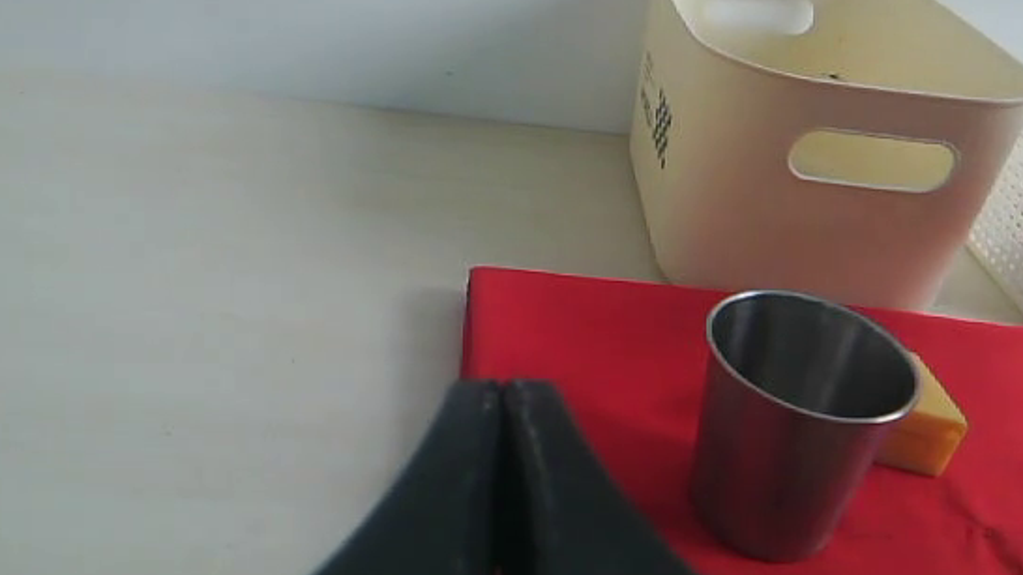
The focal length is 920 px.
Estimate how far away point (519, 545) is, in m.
0.090
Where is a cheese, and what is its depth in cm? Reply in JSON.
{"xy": [922, 444], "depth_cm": 39.0}
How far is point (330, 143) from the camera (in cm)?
64.3
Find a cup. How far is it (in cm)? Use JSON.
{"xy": [810, 383], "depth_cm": 36.5}
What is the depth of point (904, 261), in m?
0.482
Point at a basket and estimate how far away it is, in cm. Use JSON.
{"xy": [827, 122], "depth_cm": 44.0}
